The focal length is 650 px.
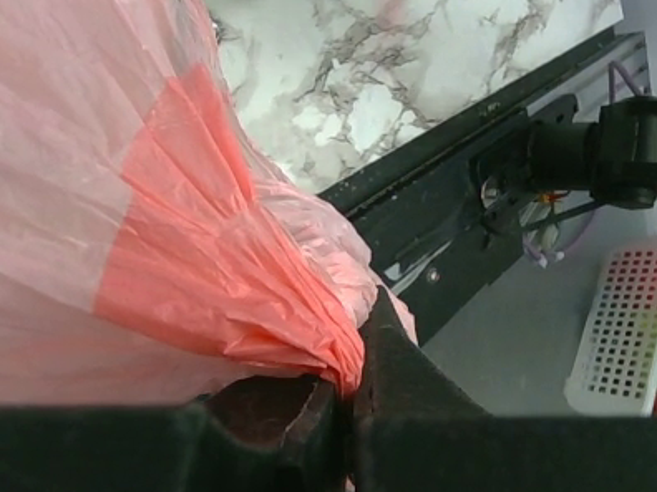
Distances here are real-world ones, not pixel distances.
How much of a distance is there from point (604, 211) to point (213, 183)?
69.1 cm

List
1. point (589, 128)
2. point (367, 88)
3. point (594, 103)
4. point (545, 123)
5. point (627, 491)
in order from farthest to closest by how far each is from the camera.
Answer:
point (594, 103) > point (545, 123) > point (589, 128) > point (367, 88) > point (627, 491)

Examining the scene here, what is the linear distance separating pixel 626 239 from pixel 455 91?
0.379 m

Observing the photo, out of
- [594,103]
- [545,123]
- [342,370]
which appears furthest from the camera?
[594,103]

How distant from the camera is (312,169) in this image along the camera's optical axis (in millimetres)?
413

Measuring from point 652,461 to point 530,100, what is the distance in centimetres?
61.2

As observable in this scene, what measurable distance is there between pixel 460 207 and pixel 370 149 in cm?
11.7

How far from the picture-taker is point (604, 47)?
71.0 cm

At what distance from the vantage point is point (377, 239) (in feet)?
1.512

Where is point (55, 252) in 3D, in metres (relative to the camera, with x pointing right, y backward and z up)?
(-0.049, -0.122, -0.001)

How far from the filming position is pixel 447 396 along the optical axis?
0.271 feet

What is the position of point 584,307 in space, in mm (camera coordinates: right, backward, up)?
(287, -708, -69)

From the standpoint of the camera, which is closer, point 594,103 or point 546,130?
point 546,130

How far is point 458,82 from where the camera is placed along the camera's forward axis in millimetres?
514

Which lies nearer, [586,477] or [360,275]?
[586,477]

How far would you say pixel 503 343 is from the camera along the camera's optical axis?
590 millimetres

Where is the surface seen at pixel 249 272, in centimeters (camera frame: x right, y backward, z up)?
(-1.2, -10.6, -0.4)

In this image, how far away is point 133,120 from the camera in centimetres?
12.2

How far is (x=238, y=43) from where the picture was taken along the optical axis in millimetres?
365

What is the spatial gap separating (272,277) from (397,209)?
14.75 inches

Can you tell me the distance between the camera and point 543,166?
566 millimetres

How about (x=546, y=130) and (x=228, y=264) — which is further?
(x=546, y=130)

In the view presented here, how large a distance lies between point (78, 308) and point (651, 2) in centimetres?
81.2
